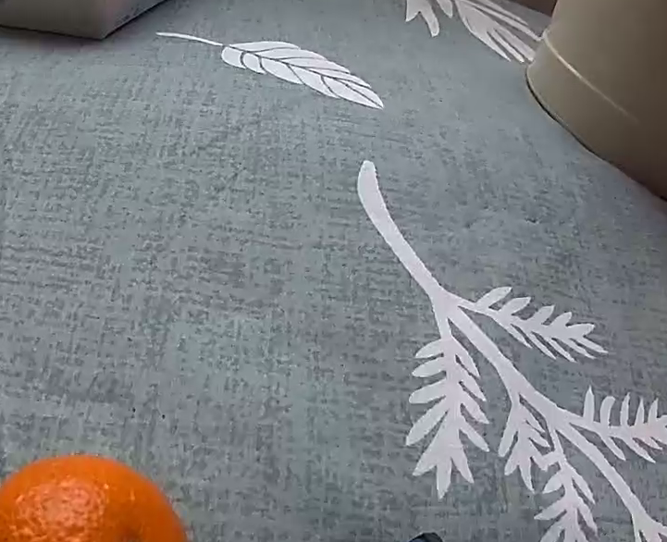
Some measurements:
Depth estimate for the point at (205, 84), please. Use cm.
21.5

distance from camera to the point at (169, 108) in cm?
19.8

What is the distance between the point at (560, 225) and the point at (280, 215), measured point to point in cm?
10.7

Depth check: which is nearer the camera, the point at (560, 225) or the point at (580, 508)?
point at (580, 508)

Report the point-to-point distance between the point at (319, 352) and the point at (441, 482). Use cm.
4.3

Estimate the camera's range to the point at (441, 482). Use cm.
12.4

